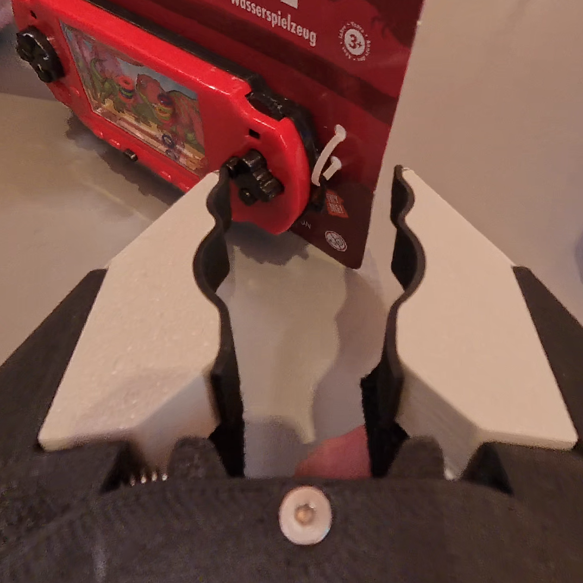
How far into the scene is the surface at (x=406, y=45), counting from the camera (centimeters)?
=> 9.7 centimeters
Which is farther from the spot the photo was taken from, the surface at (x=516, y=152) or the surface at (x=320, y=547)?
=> the surface at (x=516, y=152)
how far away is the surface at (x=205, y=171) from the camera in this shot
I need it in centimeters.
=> 16.7 centimeters
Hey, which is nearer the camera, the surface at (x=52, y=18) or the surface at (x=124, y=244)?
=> the surface at (x=52, y=18)
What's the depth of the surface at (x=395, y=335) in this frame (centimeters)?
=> 7.8 centimeters
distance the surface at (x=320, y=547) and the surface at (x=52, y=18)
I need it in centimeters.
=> 19.4 centimeters
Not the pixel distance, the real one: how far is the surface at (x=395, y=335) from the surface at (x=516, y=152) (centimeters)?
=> 18.9 centimeters
